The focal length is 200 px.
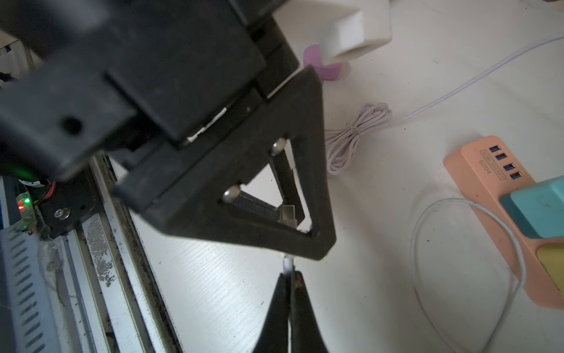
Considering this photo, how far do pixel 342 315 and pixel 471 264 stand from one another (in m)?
0.14

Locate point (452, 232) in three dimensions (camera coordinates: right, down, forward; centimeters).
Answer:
(18.1, 6.1, 21.6)

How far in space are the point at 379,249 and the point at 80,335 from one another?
0.33 metres

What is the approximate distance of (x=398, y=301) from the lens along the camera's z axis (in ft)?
0.65

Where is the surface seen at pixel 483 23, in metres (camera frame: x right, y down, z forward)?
(0.328, -0.233, 0.328)

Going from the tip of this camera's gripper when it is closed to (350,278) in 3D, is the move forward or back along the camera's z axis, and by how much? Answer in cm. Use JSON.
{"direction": "forward", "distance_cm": 11.4}

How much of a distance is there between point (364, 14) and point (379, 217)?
0.20m

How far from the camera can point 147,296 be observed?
0.22 m

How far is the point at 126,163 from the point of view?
0.200ft

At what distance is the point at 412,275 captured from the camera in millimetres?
206

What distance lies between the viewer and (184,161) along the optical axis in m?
0.06

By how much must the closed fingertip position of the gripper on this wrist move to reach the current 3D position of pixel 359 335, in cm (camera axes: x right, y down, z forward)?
(7.0, 9.7, 9.7)

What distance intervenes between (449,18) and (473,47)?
6.8 centimetres

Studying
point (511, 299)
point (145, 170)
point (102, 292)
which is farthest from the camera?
point (102, 292)

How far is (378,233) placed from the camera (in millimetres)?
222

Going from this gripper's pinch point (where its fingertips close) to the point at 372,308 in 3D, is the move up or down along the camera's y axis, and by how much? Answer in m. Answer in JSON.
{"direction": "down", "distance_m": 0.077}

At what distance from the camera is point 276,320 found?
67 mm

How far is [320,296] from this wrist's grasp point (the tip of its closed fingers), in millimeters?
134

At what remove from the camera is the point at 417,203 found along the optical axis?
0.23m

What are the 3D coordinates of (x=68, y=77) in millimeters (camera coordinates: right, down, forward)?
(-51, -21, 46)

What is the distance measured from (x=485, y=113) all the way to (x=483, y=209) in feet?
0.46

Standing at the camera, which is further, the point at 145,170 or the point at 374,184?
the point at 374,184

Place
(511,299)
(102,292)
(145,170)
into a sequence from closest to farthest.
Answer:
(145,170) → (511,299) → (102,292)

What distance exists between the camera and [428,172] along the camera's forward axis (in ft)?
0.79

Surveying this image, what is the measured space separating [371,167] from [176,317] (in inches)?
10.64

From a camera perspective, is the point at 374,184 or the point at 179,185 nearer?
the point at 179,185

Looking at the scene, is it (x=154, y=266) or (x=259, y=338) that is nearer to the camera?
(x=259, y=338)
